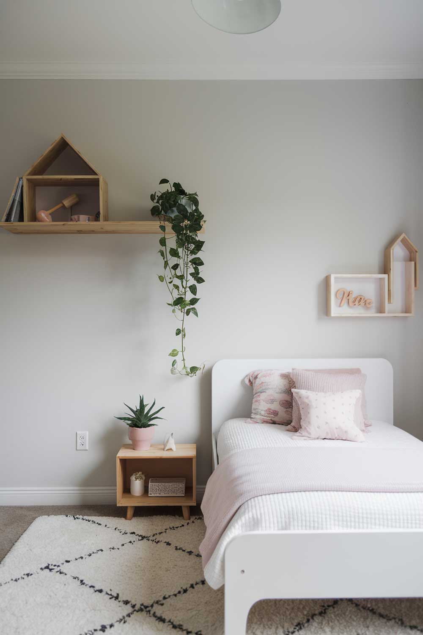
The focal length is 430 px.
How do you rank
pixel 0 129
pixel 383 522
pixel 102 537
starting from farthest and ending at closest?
pixel 0 129 > pixel 102 537 > pixel 383 522

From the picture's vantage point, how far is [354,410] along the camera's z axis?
7.43 ft

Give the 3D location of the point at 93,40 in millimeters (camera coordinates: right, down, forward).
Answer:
(-674, -1579, 2467)

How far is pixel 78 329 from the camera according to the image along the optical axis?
8.93 ft

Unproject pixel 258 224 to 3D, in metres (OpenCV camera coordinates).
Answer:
(0.30, -0.59, 2.74)

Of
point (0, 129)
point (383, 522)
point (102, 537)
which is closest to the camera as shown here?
point (383, 522)

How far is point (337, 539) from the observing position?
138 cm

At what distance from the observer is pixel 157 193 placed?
2.71 m

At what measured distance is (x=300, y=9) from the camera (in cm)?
219

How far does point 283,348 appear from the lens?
9.02 ft

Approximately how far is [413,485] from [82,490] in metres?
1.99

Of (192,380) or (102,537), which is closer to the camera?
(102,537)

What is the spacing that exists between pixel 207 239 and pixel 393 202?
121 cm

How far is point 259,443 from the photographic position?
2.04 meters

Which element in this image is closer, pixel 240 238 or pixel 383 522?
pixel 383 522

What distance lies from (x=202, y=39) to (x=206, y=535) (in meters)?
2.53

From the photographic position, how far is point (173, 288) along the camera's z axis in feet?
8.90

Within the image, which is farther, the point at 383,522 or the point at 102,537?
the point at 102,537

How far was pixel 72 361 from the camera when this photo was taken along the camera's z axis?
272 centimetres

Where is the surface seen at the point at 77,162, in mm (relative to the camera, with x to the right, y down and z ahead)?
(-838, -968, 2707)

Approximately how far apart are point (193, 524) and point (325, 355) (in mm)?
1274

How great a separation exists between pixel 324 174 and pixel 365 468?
185cm

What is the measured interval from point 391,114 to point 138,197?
1707 millimetres
